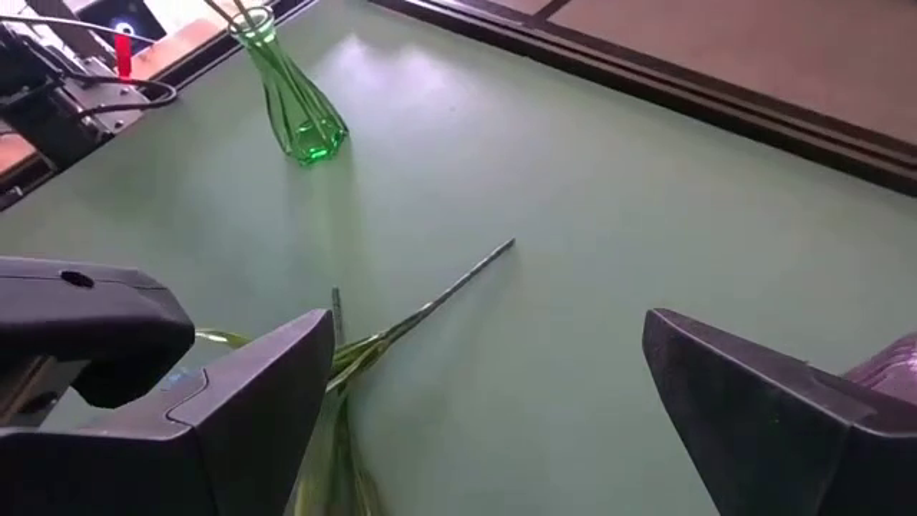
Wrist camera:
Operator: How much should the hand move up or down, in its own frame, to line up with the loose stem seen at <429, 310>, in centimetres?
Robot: down: 10.1 centimetres
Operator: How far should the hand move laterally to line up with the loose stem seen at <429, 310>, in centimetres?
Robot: left: 3.0 centimetres
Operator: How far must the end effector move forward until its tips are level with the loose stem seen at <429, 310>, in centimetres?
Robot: around 20.3 centimetres
